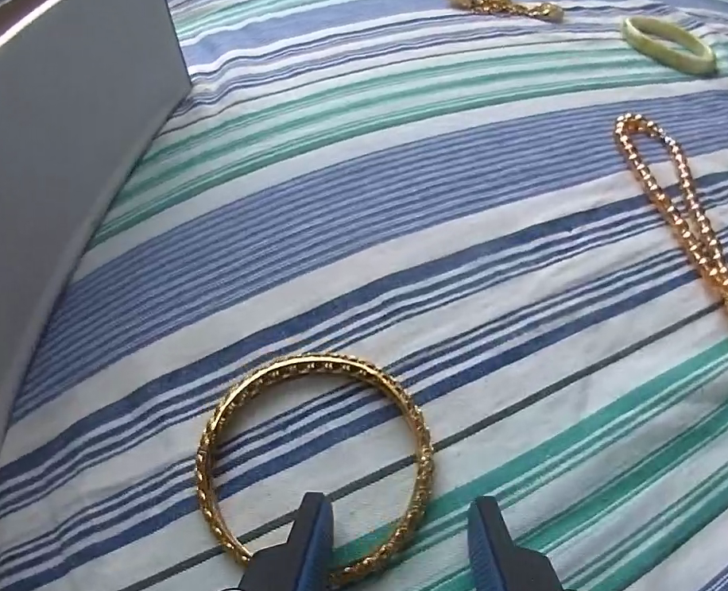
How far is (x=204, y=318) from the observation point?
0.542ft

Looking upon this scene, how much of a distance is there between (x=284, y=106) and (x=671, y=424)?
225 millimetres

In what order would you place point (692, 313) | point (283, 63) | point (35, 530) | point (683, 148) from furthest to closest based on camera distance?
point (283, 63) → point (683, 148) → point (692, 313) → point (35, 530)

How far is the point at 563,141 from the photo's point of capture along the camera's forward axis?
0.213 metres

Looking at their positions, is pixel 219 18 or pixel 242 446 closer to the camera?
pixel 242 446

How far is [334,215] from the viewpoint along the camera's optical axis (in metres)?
0.189

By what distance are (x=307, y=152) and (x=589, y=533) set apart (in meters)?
0.186

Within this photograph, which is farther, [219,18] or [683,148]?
[219,18]

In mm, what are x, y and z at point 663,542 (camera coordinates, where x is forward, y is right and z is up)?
(107, 85, -67)

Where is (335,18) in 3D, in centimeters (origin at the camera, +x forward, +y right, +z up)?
(31.5, -2.3, 20.2)

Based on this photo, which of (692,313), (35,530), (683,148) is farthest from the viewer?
(683,148)

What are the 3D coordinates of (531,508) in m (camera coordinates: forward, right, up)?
(0.119, 0.046, -0.057)

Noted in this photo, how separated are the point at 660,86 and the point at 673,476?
25.3 cm

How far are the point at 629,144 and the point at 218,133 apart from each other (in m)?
0.201

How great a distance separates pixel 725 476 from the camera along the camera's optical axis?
0.116 m

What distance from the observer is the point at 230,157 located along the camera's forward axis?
219 millimetres

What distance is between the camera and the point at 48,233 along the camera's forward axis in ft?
0.555

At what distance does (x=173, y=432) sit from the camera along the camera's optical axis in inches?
5.52

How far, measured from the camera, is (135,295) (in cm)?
17.5

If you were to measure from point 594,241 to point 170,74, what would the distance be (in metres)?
0.232

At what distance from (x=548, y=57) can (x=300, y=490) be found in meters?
0.282

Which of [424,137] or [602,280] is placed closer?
[602,280]

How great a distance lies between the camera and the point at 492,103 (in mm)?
234
